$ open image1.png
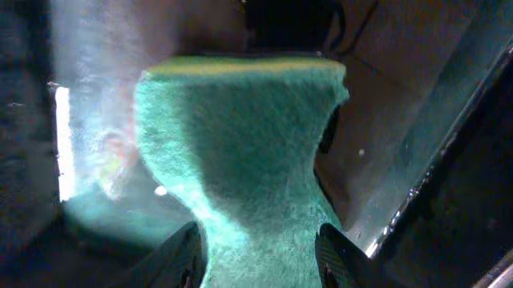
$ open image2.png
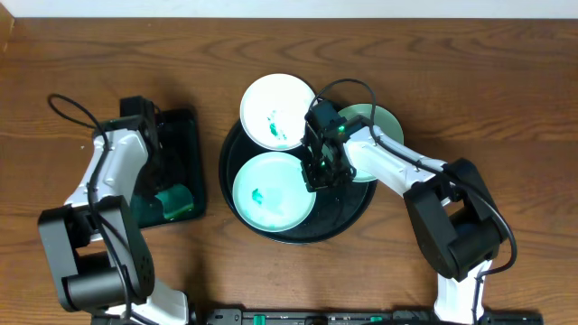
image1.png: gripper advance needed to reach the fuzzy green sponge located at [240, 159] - 9 mm
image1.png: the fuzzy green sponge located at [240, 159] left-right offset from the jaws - 5 mm to the left
